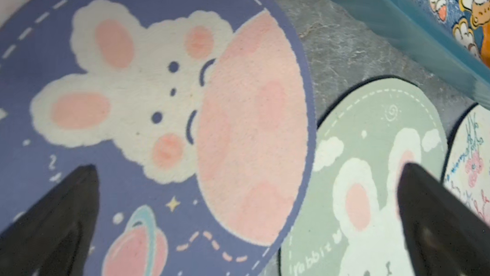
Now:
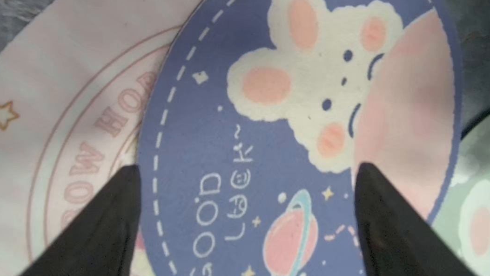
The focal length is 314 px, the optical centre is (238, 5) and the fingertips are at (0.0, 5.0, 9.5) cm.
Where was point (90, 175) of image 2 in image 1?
out of view
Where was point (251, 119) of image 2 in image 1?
[67, 147]
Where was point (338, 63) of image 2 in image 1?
[164, 75]
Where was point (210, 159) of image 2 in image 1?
[22, 196]
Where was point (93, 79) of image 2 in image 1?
out of view
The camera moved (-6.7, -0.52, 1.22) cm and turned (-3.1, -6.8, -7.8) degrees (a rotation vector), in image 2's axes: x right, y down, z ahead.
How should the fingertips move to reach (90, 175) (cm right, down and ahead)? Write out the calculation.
In image 1: out of view, so can't triangulate
Depth ≈ 11.2 cm
Right of the camera ≈ -5.3 cm
Down from the camera ≈ 5.7 cm
From the fingertips = (right, down, depth) - fingertips = (-5.3, 5.7, 11.2) - (0.0, 5.0, 9.5) = (-5.3, 0.7, 1.7) cm
Between the fingers? no
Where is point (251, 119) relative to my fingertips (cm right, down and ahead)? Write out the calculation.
In image 1: (67, 147)
Lens distortion: small
With the camera's turn undone = (67, 147) rotated by (3.1, 6.8, 7.8) degrees = (100, 100)
Parallax in x = 100 - 251 = -151 px
Pixels from centre = 100 - 238 = -138 px
Depth = (focal length · move right - pixels from centre · move ahead) / parallax = (314 · (-6.7) - (-138) · 1.22) / (-151) = (-2103.8 - (-168.36)) / (-151) = -1935.44 / (-151) = 12.8 cm
Right of the camera ≈ 0.5 cm
Down from the camera ≈ 4.3 cm
From the fingertips = (right, down, depth) - fingertips = (0.5, 4.3, 12.8) - (0.0, 5.0, 9.5) = (0.5, -0.7, 3.3) cm
Between the fingers? no
